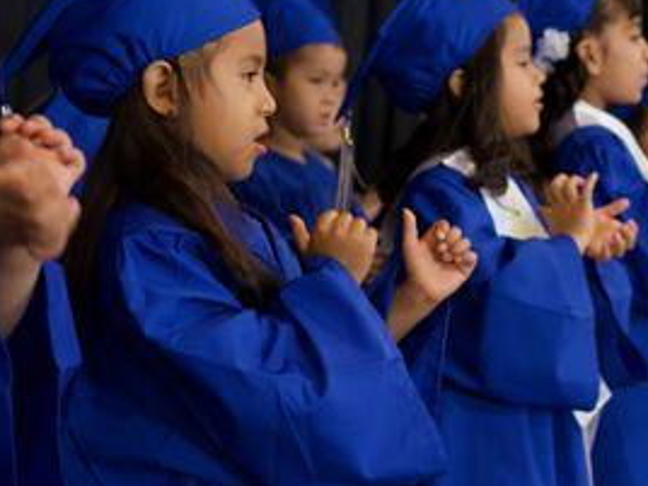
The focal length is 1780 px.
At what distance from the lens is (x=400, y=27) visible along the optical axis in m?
2.77

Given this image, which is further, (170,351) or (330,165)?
(330,165)

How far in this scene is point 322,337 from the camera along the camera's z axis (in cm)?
192

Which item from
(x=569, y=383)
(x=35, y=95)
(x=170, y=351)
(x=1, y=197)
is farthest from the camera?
(x=35, y=95)

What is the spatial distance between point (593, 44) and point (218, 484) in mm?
1666

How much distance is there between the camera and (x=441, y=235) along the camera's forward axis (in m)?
2.30

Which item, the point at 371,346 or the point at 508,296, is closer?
the point at 371,346

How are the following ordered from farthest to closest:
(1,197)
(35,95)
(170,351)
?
(35,95) > (170,351) > (1,197)

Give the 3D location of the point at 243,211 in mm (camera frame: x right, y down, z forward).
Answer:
(-96, -37, 2145)

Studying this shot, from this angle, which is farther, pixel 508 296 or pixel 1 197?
pixel 508 296

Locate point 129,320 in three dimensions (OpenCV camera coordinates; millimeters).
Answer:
(-208, 83, 1941)

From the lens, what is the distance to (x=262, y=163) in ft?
11.6

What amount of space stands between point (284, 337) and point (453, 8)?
1.01 meters

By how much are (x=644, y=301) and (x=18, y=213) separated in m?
1.78

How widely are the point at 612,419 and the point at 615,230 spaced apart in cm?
49

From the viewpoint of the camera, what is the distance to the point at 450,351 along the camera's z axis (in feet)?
8.79

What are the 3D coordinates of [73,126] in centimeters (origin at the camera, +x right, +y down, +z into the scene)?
(-41, -19, 301)

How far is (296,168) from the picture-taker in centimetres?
358

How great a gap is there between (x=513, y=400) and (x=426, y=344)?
158 mm

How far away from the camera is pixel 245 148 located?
2.12 meters

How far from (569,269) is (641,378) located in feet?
1.12

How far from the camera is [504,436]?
266 cm

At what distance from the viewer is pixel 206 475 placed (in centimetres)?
194
